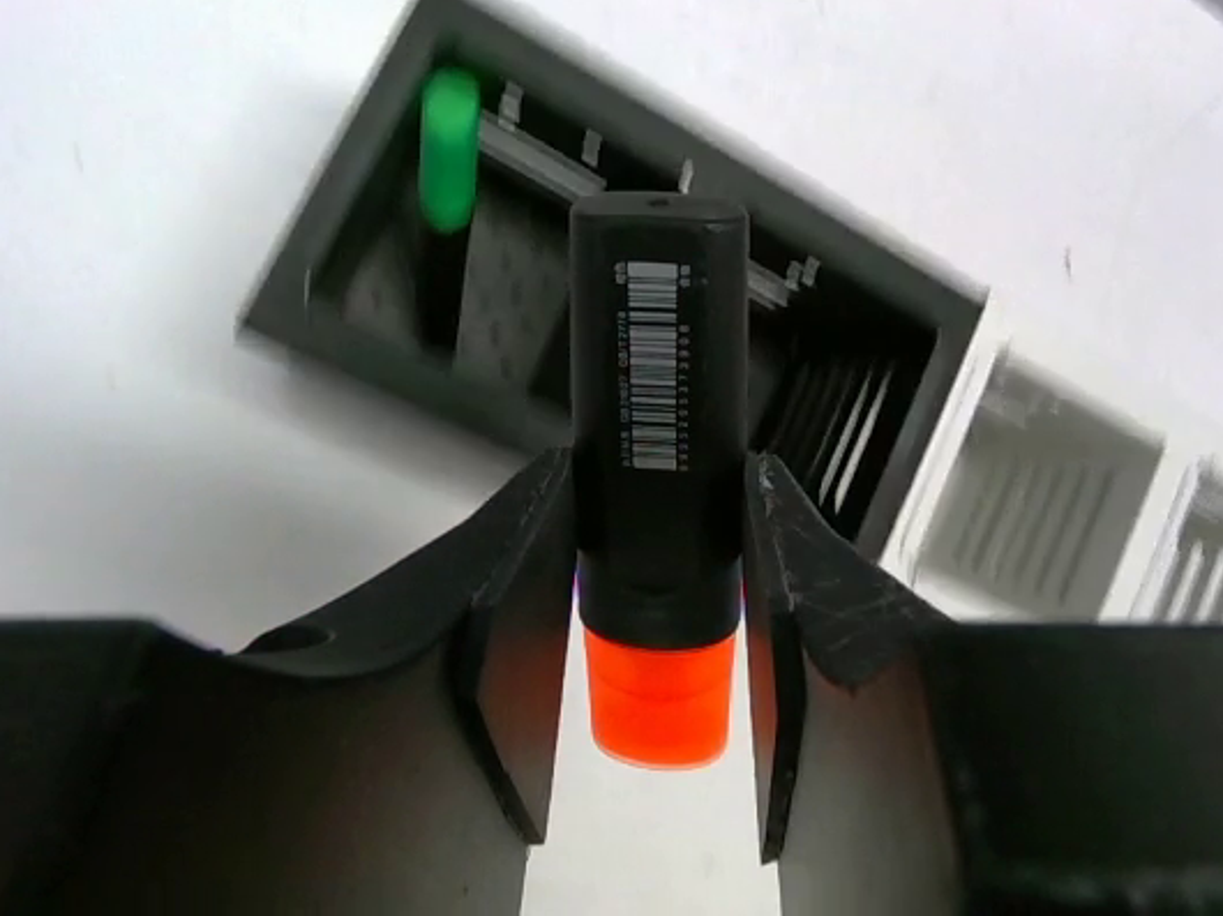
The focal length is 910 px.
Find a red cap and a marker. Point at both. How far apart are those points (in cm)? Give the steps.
Red cap: at (661, 702), depth ~ 15.3 cm
Marker: at (656, 259), depth ~ 12.1 cm
Difference across the image ~ 7.1 cm
Depth difference = 15.3 - 12.1 = 3.2 cm
Distance = sqrt(difference across the image**2 + depth difference**2) = sqrt(7.1**2 + 3.2**2) = 7.8 cm
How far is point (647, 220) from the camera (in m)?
0.120
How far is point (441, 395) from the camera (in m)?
0.243
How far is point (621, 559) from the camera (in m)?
0.142
